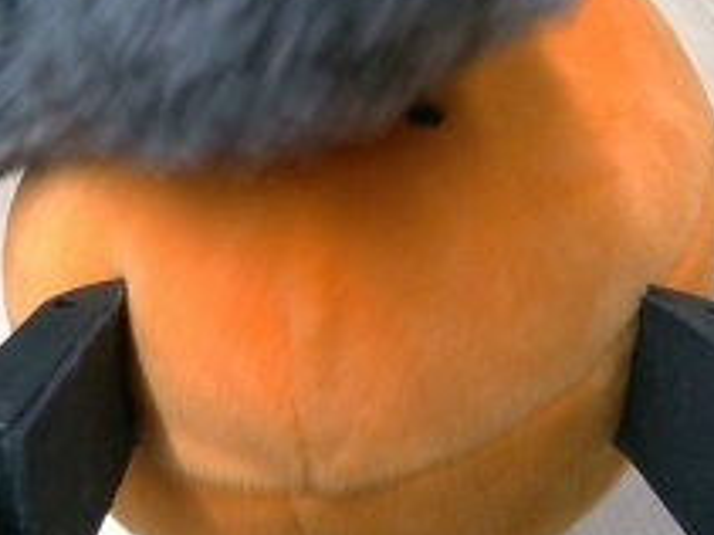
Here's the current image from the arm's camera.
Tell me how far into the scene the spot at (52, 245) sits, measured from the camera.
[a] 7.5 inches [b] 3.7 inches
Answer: [b]
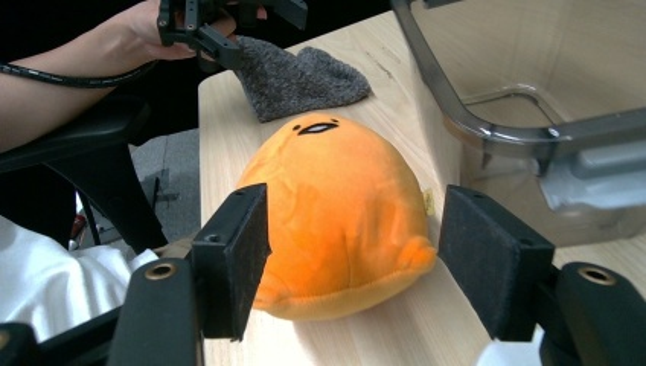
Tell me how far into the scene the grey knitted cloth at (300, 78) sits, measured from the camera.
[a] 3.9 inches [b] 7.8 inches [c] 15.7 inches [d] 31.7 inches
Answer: [c]
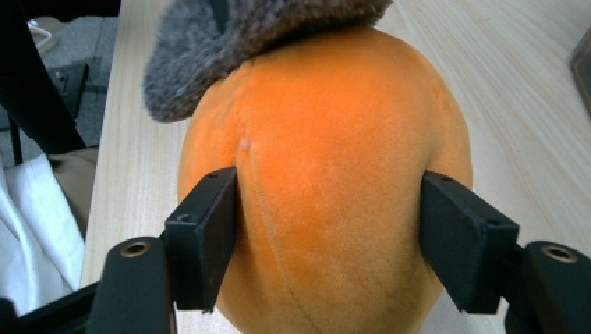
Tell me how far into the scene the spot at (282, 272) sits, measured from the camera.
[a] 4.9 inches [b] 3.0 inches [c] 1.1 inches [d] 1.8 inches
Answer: [b]
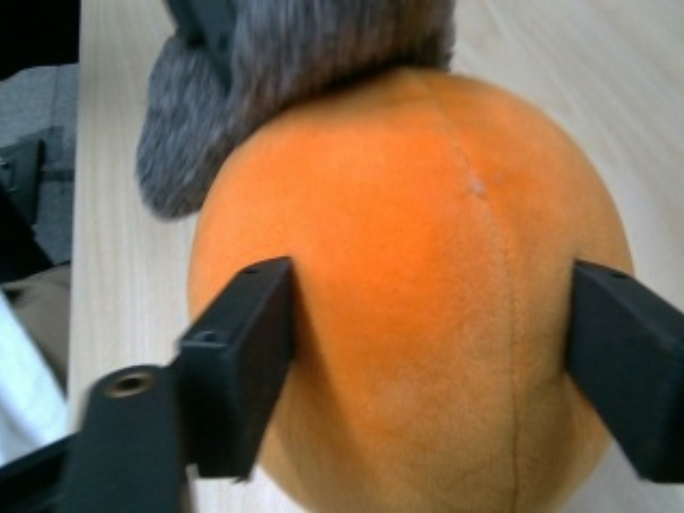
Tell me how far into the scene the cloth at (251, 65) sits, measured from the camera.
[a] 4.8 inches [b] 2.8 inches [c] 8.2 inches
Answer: [a]
